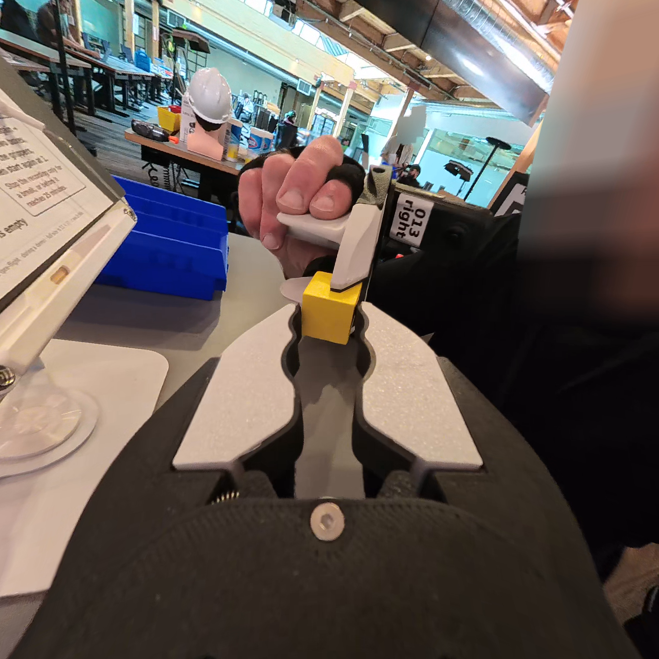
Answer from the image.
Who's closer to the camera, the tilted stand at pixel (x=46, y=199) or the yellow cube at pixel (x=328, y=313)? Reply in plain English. Going with the yellow cube.
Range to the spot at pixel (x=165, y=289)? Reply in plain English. 444mm from the camera.
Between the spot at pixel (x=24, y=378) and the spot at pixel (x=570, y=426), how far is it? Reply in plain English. The distance is about 561mm.
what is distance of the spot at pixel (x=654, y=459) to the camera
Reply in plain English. Around 255mm.
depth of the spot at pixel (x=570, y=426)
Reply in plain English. 302mm from the camera.
